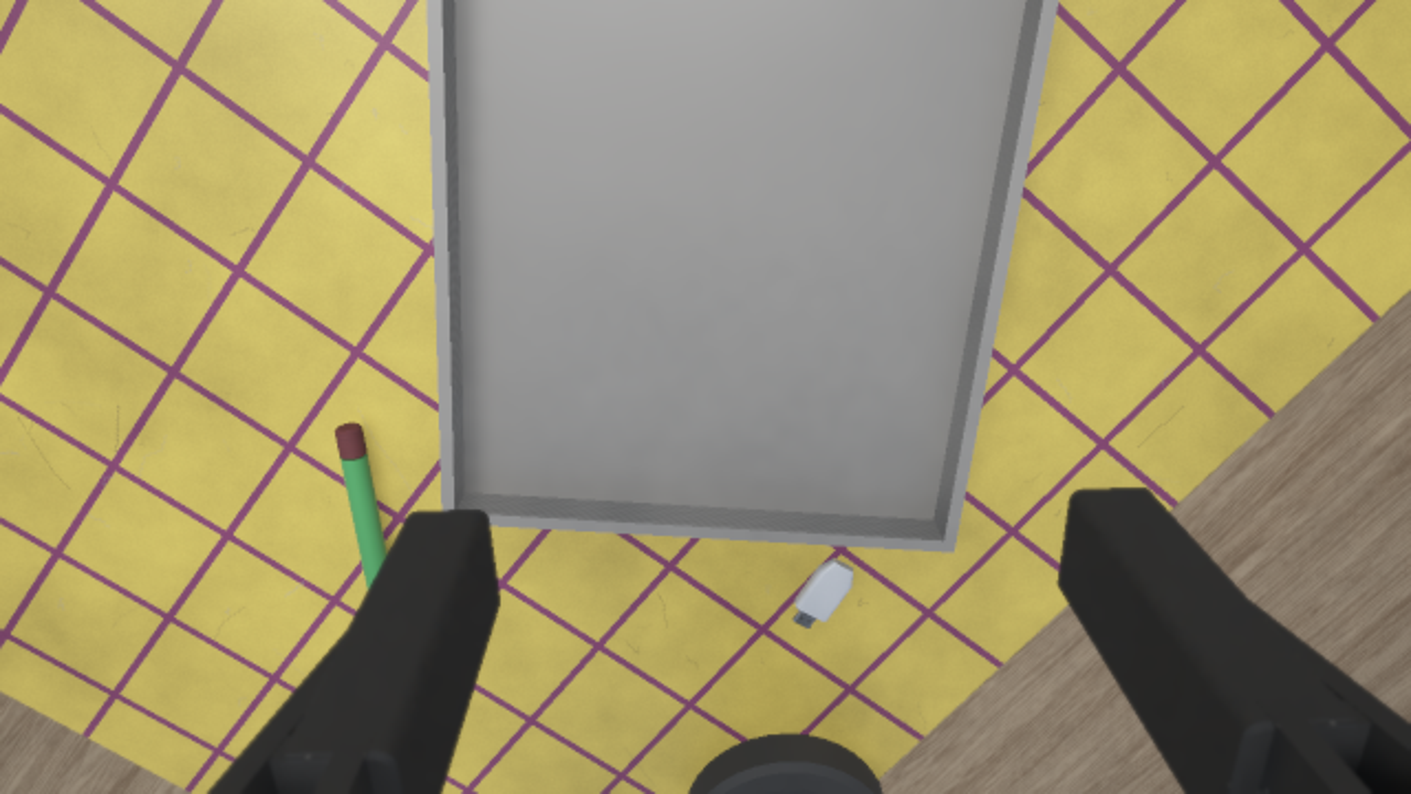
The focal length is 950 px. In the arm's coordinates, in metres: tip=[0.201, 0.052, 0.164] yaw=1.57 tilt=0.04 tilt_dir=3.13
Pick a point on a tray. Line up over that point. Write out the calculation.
Tray: at (724, 259)
Spot straight below the gripper: (724, 224)
Error right in the image ≈ -0.001 m
Error up in the image ≈ -0.012 m
Image right, in the arm's axes = (cos(yaw), sin(yaw)) = (cos(1.57), sin(1.57)) = (0.001, 1.000)
Image up, in the arm's axes = (-sin(yaw), cos(yaw)) = (-1.000, 0.001)
Move = error right · image right + error up · image up = -0.001 · (0.001, 1.000) + (-0.012) · (-1.000, 0.001) = (0.012, -0.001) m
Goal = tip + move = (0.201, 0.052) + (0.012, -0.001) = (0.213, 0.051) m
Distance to move = √(0.012² + (-0.001)²) = 0.012 m
Lined up already (within 0.02 m)? 0.012 < 0.02, so yes
